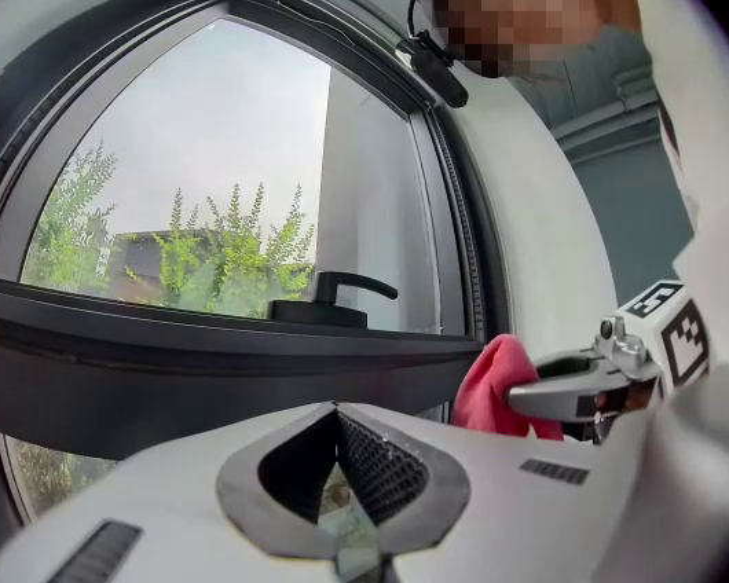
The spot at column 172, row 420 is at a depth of 8.1 centimeters.
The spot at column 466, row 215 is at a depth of 45.3 centimeters.
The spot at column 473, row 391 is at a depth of 18.6 centimeters.
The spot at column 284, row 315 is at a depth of 17.6 centimeters.
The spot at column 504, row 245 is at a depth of 44.9 centimeters.
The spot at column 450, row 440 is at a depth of 6.6 centimeters.
